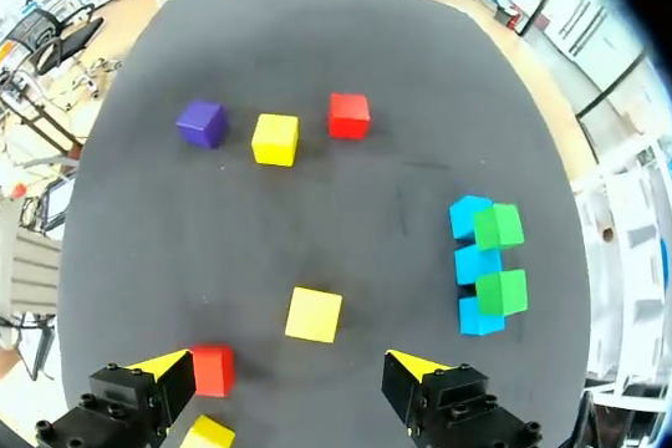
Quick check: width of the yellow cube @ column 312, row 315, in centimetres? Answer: 3.0 centimetres or so.
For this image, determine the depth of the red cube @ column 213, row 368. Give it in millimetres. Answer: Roughly 150 millimetres.
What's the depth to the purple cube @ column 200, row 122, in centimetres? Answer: Depth: 18.0 centimetres.
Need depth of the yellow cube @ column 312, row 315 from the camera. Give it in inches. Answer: About 6.2 inches from the camera.
